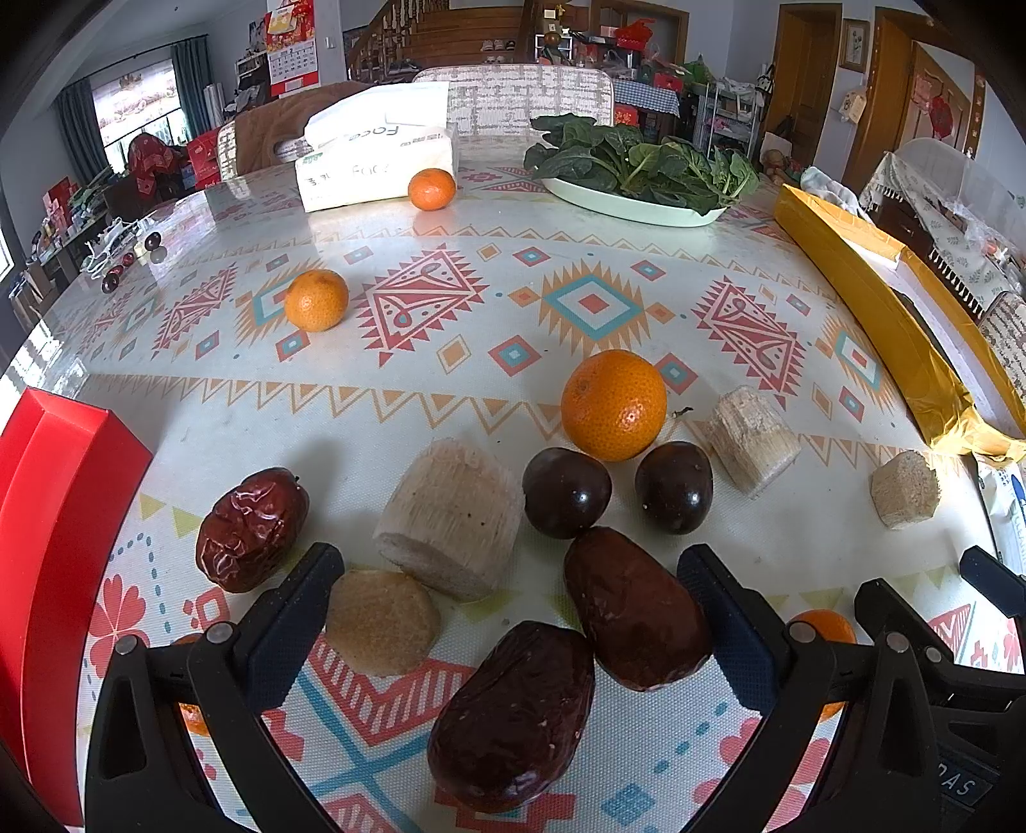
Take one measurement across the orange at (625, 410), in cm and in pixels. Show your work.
Real span ≈ 3.3 cm
Endpoints: (566, 381), (661, 428)
Span in pixels = √((661 − 566)² + (428 − 381)²) = 106 px
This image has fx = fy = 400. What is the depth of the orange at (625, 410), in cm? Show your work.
Depth = focal length × real span / span in pixels = 400 × 3.3 / 106 = 12.5 cm
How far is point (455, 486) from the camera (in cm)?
9.2
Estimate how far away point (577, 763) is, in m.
0.078
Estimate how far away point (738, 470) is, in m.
0.117
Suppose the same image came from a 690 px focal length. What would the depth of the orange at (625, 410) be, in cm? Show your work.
Depth = focal length × real span / span in pixels = 690 × 3.3 / 106 = 21.5 cm
